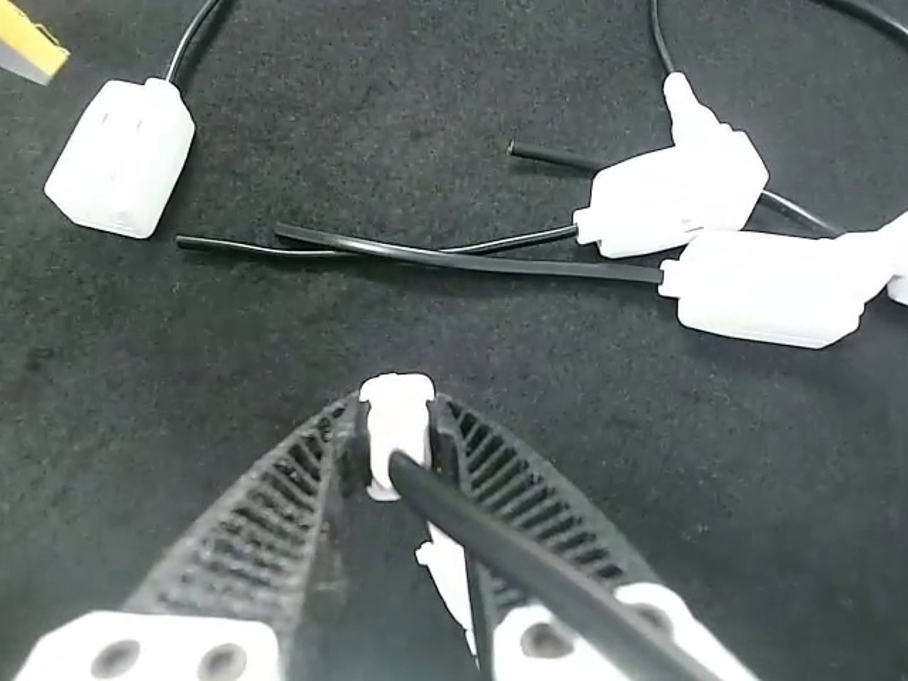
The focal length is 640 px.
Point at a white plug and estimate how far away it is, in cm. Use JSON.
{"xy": [111, 180], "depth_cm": 20.4}
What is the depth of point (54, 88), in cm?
23.7
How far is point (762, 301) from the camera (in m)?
0.195
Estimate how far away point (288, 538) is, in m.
0.089
